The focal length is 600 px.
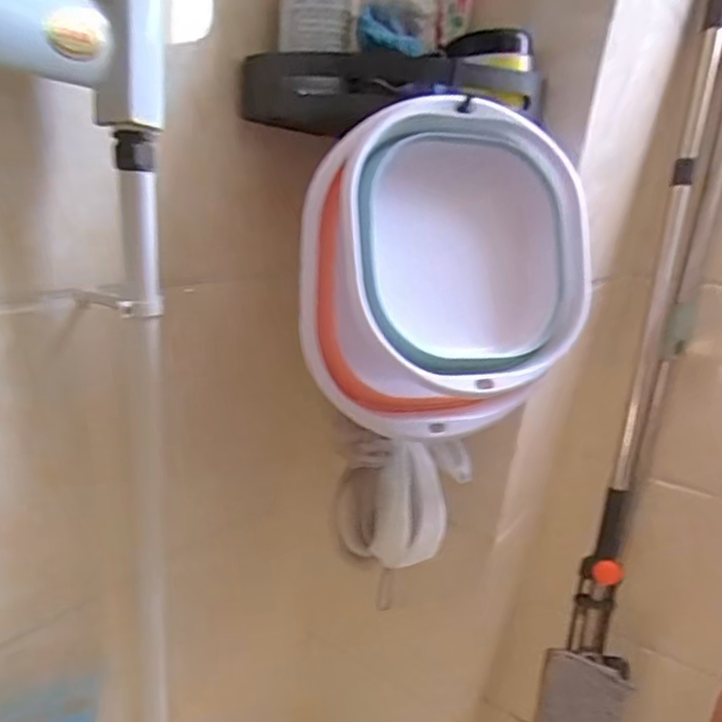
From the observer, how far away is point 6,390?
0.438 meters

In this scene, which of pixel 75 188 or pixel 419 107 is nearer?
pixel 75 188

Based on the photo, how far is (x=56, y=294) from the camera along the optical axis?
46.2 cm

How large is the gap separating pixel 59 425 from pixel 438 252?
1.200 feet

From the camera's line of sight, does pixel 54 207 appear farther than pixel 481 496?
No

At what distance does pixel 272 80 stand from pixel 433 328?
26.3 cm

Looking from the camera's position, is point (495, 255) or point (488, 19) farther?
point (488, 19)

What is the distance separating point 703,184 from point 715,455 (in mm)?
382

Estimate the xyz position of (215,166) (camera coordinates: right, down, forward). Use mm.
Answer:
(-148, -187, 607)

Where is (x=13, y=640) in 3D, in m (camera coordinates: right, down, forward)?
(-0.311, 0.250, 0.478)

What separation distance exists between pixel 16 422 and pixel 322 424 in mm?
413

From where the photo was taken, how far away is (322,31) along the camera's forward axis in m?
0.572

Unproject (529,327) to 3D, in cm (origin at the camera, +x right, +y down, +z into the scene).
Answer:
(14.9, -2.6, 58.4)

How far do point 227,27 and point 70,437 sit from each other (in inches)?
16.41

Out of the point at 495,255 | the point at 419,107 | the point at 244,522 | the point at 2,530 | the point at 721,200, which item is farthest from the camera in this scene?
the point at 721,200

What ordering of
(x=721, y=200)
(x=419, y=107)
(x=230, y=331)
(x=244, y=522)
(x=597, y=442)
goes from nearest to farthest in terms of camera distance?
(x=419, y=107) → (x=230, y=331) → (x=244, y=522) → (x=721, y=200) → (x=597, y=442)

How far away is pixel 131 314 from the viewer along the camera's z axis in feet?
1.475

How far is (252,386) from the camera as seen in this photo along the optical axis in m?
0.704

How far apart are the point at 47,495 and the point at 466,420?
390mm

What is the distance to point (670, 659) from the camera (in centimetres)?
104.1

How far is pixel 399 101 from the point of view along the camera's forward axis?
533 mm

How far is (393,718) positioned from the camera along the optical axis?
91.4cm

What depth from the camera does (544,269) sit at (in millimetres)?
596
